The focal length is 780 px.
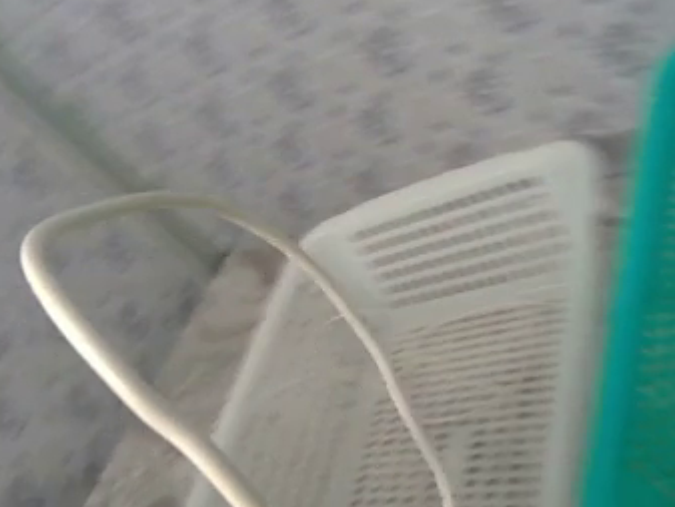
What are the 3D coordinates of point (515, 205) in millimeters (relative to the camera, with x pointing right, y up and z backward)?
(125, 33, -550)

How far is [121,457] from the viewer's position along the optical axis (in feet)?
2.676

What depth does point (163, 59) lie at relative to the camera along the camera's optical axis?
75.8 centimetres

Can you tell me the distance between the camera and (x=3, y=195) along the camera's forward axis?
33.60 inches

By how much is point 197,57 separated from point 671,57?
1.380 feet

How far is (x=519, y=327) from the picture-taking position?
57.0 cm

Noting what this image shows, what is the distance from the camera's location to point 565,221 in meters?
0.539

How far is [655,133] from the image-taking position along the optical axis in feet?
1.528

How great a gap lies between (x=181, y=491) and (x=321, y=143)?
0.354m

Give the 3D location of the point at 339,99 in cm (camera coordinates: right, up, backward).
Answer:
(0.2, 13.7, -70.8)

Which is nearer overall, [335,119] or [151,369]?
[335,119]

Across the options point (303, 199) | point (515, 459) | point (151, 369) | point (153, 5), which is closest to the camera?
point (515, 459)

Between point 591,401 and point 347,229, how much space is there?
0.291 meters

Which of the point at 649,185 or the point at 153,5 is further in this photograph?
the point at 153,5

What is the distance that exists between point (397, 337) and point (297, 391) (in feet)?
0.358

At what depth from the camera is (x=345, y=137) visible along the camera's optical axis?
744mm

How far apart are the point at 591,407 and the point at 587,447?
0.028 meters

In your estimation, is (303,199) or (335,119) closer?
(335,119)

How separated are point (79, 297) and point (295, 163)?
30.5 cm

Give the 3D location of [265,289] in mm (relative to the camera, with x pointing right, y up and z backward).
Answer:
(-78, -40, -856)

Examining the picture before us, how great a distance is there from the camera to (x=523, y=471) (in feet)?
1.591

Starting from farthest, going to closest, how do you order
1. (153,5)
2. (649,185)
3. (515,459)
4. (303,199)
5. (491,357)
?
1. (303,199)
2. (153,5)
3. (491,357)
4. (515,459)
5. (649,185)

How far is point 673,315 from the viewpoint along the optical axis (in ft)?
1.348
